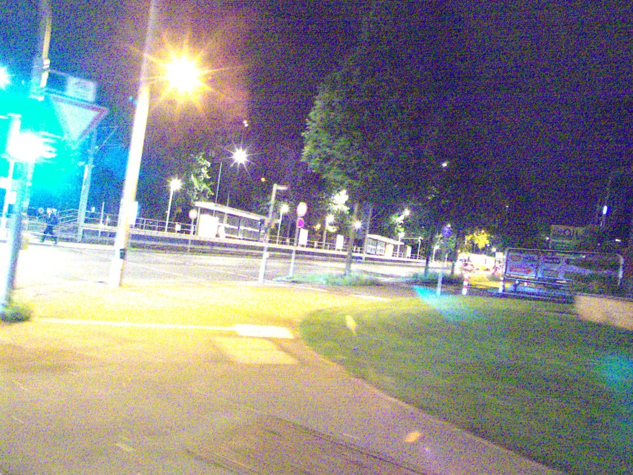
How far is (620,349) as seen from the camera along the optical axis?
231 inches

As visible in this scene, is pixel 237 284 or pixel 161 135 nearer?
pixel 237 284

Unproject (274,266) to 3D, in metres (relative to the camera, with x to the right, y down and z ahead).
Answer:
(-2.78, 1.87, 30.62)

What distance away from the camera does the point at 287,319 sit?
9.18m

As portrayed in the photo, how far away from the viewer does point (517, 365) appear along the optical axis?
18.5ft

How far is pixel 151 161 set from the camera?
181 feet

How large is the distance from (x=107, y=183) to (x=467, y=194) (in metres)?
52.2

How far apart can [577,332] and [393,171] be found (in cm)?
1588

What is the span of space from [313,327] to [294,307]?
3.00 meters

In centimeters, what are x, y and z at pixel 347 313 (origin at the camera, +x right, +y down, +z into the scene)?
(64, 155, 985)

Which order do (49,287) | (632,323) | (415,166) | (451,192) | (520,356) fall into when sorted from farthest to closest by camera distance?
(451,192) > (415,166) > (49,287) > (632,323) > (520,356)

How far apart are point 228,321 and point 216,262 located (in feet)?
61.9

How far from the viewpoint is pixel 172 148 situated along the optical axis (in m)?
52.8

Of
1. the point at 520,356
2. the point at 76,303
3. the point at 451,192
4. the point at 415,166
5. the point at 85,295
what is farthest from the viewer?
the point at 451,192

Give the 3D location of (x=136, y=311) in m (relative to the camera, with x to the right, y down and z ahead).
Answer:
(-3.22, 1.27, 8.17)

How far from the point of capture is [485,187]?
35.5 meters

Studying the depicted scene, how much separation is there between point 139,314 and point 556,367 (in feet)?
20.8

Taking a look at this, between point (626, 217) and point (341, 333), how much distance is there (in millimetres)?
61928

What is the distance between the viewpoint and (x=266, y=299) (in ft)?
39.2

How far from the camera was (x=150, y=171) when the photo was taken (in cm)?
6046

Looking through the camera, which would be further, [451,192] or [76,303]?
[451,192]

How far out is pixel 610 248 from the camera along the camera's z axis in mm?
13135

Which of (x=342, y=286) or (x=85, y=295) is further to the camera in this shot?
(x=342, y=286)
